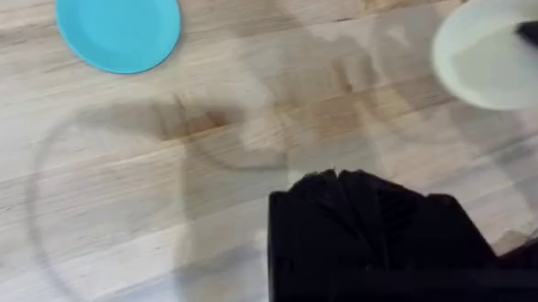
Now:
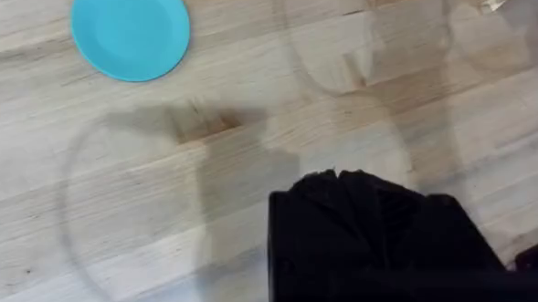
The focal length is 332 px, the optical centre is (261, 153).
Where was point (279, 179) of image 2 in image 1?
[266, 179]
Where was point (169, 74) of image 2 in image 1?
[156, 68]
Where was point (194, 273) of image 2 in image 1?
[173, 272]
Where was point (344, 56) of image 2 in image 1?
[333, 61]
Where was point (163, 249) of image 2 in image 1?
[141, 247]
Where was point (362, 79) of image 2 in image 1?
[348, 86]
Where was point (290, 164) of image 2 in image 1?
[276, 165]
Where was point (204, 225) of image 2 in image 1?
[185, 224]
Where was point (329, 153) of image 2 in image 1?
[314, 157]
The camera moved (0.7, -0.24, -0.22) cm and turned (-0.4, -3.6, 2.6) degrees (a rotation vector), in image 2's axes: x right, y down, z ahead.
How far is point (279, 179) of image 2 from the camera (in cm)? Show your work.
Same point in image 1: (266, 179)
Lens distortion: small
With the camera's turn undone = (266, 179) rotated by (0.4, 3.6, -2.6) degrees = (288, 176)
Shift in x = 288 - 279 = 9 px, too small to triangulate
Depth ≈ 38.8 cm
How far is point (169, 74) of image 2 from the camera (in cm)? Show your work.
Same point in image 1: (156, 68)
Lens distortion: small
With the camera's turn undone = (156, 68) rotated by (0.4, 3.6, -2.6) degrees = (175, 71)
Shift in x = 175 - 169 = 6 px, too small to triangulate
Depth ≈ 35.8 cm
